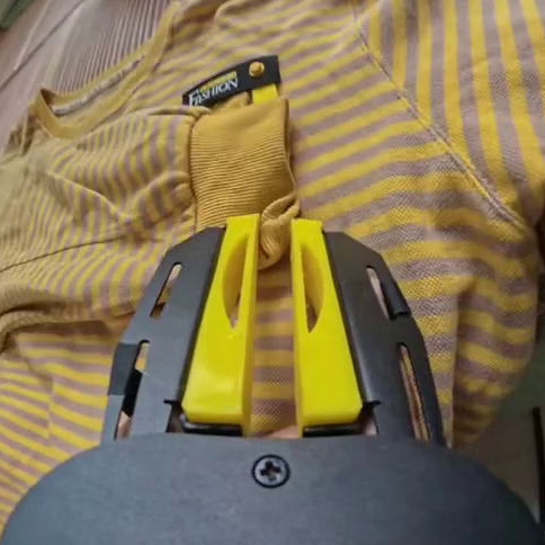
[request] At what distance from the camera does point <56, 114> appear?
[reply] 35.0 centimeters
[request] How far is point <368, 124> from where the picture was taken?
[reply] 16.8 centimeters
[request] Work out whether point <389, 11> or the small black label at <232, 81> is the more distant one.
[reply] the small black label at <232, 81>
